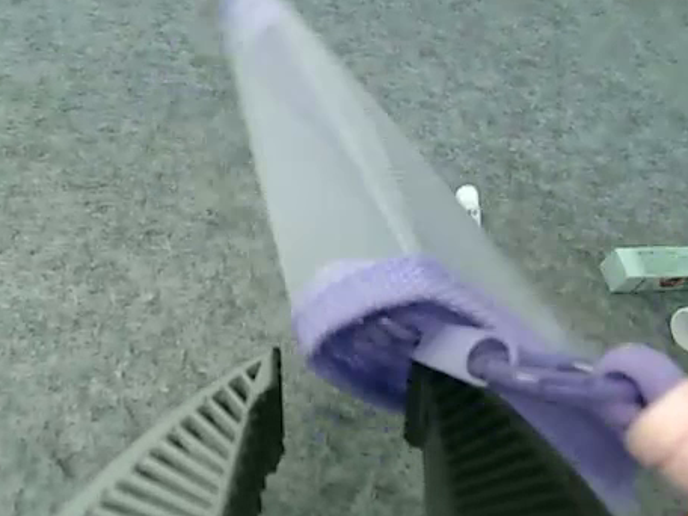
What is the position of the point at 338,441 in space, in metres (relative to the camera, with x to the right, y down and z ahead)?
(-0.002, 0.068, 0.251)

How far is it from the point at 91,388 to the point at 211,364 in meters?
0.044

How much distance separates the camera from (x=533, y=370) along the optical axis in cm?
10.6

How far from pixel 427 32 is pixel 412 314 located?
1.149ft

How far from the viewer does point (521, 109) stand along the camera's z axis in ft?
1.299

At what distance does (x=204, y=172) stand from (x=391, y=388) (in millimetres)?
223

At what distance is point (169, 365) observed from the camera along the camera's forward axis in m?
0.257

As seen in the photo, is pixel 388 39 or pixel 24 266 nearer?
pixel 24 266

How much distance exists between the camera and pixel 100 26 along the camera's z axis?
37.2cm

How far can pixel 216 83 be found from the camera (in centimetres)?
36.1

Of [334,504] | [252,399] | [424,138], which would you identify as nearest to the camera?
[252,399]

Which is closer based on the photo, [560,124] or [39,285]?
[39,285]

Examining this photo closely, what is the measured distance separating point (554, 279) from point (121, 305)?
194 millimetres

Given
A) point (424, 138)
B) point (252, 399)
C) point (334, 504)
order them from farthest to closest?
1. point (424, 138)
2. point (334, 504)
3. point (252, 399)

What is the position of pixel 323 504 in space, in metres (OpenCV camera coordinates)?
(-0.007, 0.085, 0.236)

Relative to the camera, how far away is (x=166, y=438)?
0.324 ft

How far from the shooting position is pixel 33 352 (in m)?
0.251

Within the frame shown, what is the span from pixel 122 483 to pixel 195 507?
1.2 cm

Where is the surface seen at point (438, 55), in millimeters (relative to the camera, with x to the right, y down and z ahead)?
(57, -123, 414)

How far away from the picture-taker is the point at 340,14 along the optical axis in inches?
16.60

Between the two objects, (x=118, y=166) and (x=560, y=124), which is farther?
(x=560, y=124)

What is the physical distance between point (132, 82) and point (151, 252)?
0.111 metres

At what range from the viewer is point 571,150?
0.382 metres
